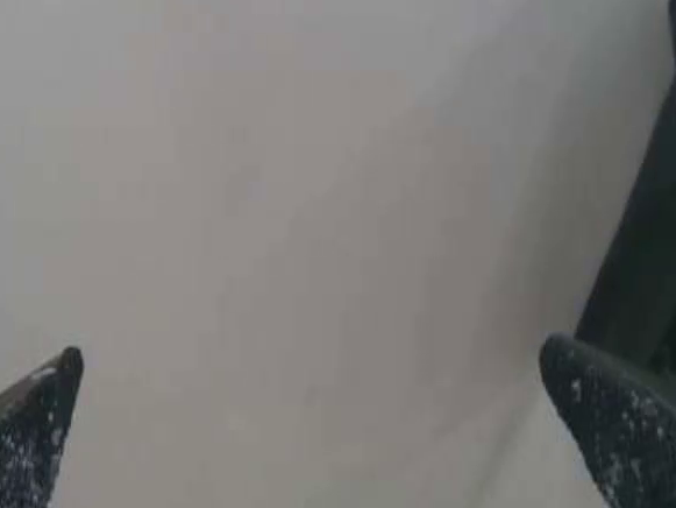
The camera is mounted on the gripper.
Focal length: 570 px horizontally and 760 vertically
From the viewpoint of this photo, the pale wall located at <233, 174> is 45.3 cm away.
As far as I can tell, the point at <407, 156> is 46.3 cm from the camera.
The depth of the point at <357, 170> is 46.3 cm.
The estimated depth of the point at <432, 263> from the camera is 48.8 cm.
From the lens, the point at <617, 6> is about 43.4 cm away.
